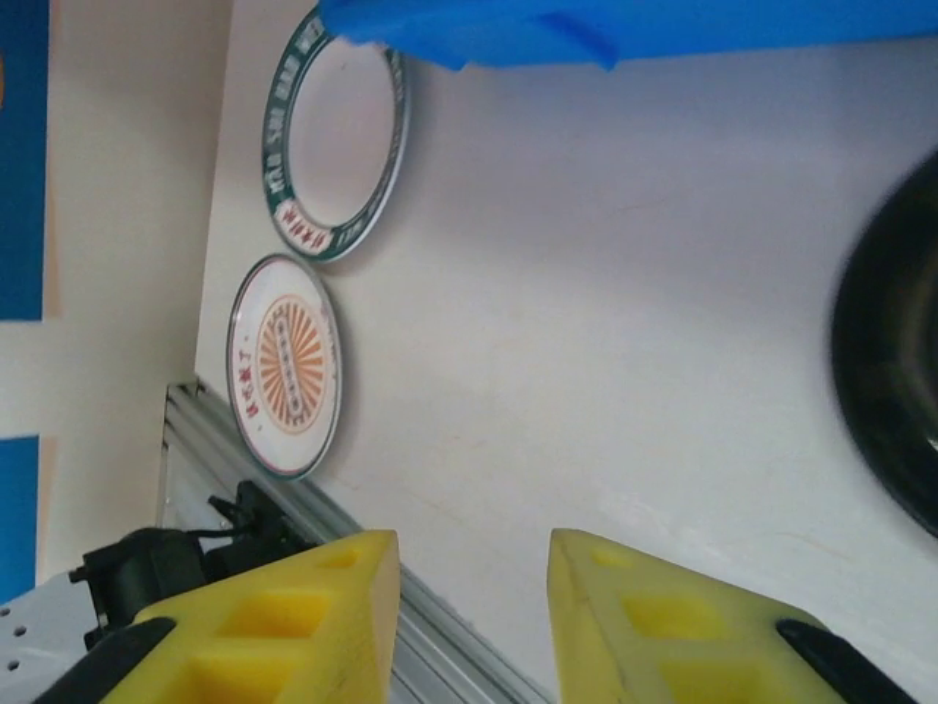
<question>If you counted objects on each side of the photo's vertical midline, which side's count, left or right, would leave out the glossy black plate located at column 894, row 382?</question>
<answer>Left</answer>
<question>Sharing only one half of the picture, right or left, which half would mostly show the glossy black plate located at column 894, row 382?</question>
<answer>Right</answer>
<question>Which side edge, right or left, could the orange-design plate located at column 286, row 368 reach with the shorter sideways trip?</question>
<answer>Left</answer>
